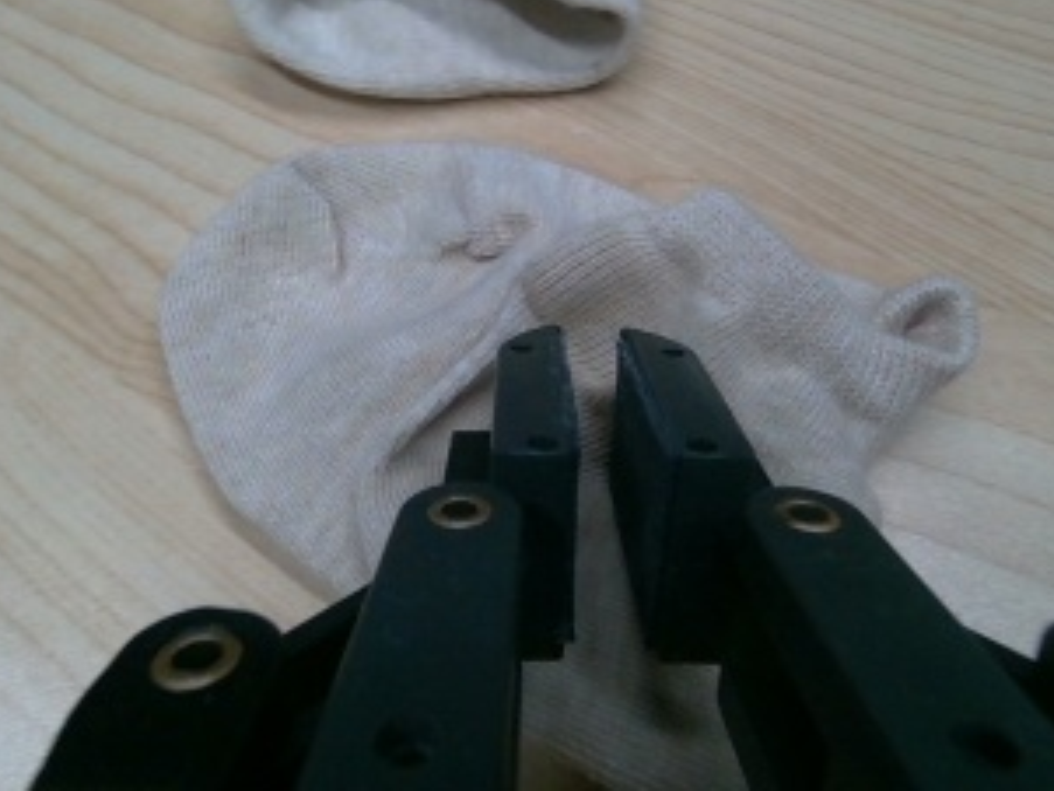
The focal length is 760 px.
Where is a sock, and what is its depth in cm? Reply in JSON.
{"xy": [428, 26], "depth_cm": 15.3}
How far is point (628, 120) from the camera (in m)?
0.147
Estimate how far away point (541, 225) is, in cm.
11.5
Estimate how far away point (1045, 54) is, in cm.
15.5
